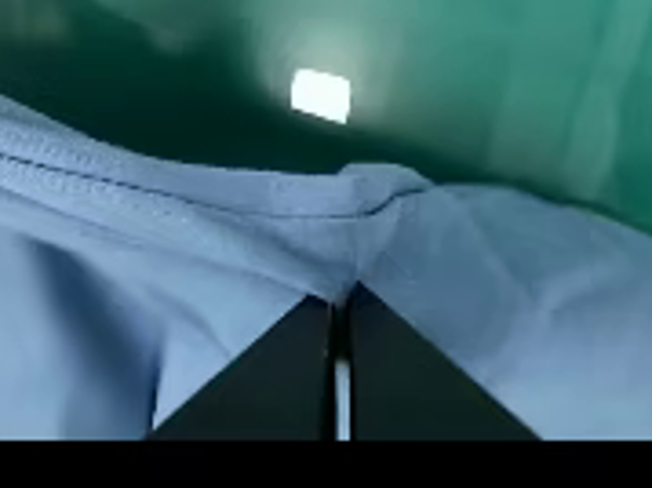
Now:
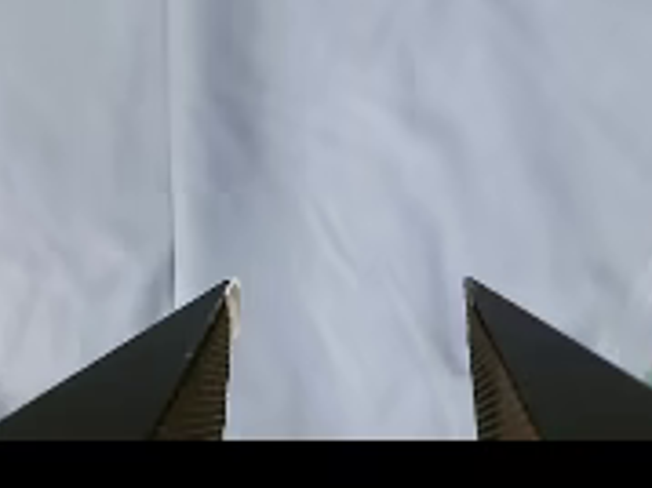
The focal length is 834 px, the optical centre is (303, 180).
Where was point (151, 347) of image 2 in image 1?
on the gripper
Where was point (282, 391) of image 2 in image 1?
out of view
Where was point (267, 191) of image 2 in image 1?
hidden
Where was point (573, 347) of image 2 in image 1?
on the gripper
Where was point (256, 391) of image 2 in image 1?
out of view
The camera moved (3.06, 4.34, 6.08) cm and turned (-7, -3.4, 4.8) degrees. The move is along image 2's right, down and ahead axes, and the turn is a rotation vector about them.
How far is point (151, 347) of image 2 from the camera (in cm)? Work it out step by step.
Match in image 1: it moves with the camera, so can't triangulate
Depth ≈ 13.3 cm
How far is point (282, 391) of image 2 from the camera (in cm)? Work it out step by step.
Match in image 1: out of view, so can't triangulate
Depth ≈ 39.8 cm
